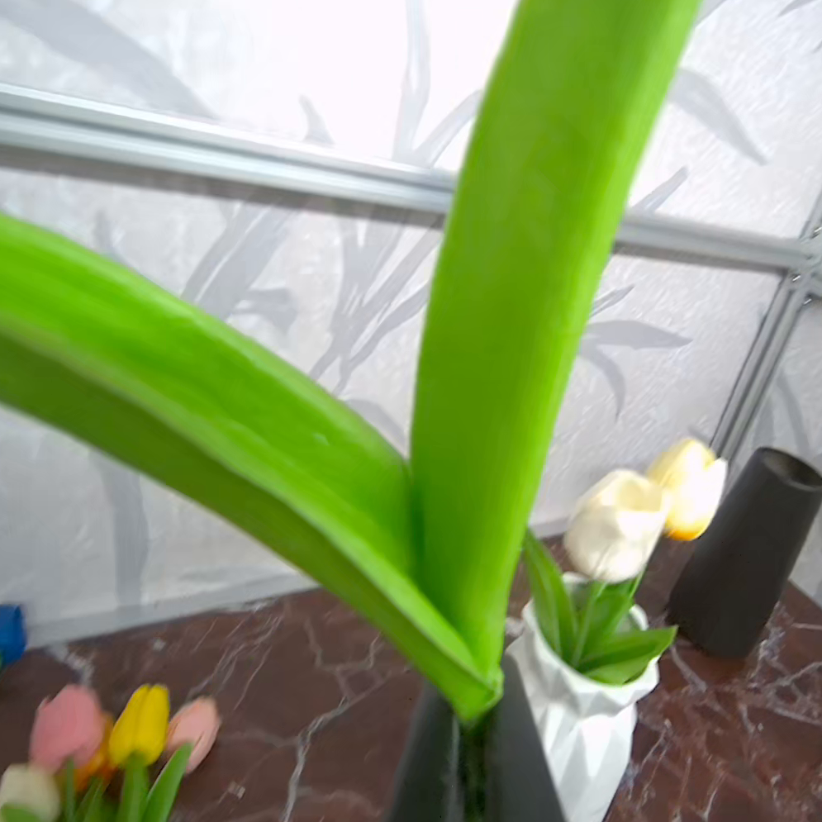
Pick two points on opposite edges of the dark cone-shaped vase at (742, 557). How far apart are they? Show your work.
Real span ≈ 22.0 cm
Edges: (699, 646), (793, 456)
Span in the image = √((793 − 699)² + (646 − 456)²) = 212 px
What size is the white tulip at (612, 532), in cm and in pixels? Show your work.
Real span ≈ 4.3 cm
Edges: (591, 579), (639, 475)
Span in the image = √((639 − 591)² + (579 − 475)²) = 115 px
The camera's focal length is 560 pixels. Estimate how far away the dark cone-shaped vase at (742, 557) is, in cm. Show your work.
Distance = focal length × real span / span in the image = 560 × 22.0 / 212 = 58.1 cm
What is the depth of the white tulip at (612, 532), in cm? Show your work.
Distance = focal length × real span / span in the image = 560 × 4.3 / 115 = 20.9 cm
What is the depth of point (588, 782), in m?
0.266
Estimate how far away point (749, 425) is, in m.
0.876
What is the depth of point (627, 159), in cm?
6.3
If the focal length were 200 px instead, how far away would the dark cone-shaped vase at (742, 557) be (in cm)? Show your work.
Distance = focal length × real span / span in the image = 200 × 22.0 / 212 = 20.8 cm
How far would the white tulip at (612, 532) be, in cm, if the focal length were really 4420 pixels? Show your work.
Distance = focal length × real span / span in the image = 4420 × 4.3 / 115 = 165.3 cm
